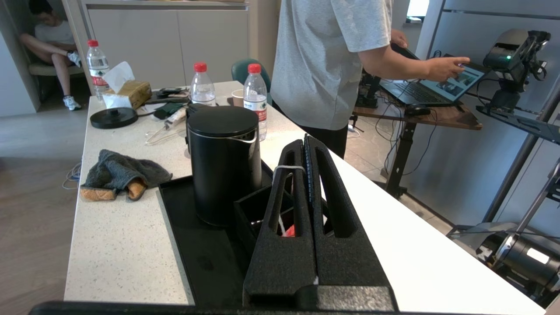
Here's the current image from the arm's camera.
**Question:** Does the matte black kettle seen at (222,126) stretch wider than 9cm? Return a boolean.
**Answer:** true

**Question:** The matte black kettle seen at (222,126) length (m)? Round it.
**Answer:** Roughly 0.21m.

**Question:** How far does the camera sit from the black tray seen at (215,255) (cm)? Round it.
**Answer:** Looks like 46cm.

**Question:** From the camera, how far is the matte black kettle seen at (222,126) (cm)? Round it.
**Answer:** 45cm, roughly.

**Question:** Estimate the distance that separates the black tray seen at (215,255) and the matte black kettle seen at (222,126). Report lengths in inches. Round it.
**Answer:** Around 8in, point to point.

